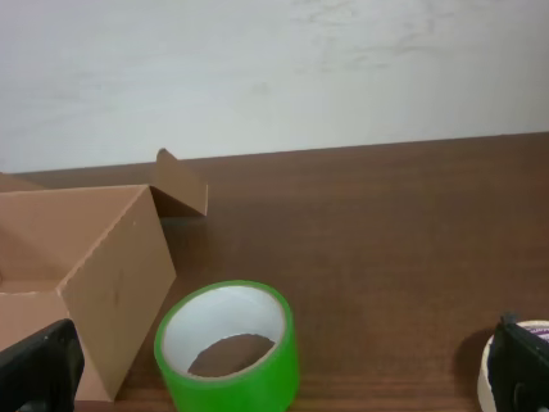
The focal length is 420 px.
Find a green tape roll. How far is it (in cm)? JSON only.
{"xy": [234, 307], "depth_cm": 30.6}
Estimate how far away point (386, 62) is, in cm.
56.4
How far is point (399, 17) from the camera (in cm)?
53.6
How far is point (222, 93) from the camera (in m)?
0.601
